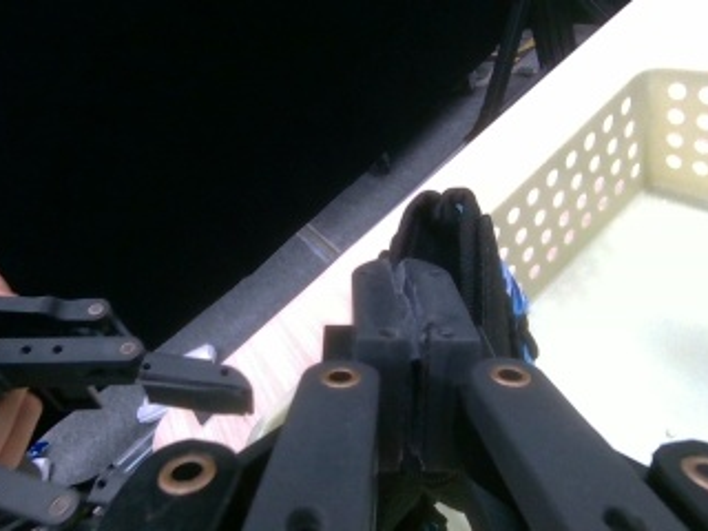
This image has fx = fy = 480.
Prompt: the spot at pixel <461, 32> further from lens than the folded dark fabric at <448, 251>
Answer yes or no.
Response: yes

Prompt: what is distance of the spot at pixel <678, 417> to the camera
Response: 21.8 cm

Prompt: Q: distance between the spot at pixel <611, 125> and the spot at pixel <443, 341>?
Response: 23.5 cm

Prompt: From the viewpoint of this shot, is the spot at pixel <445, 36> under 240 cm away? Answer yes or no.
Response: yes

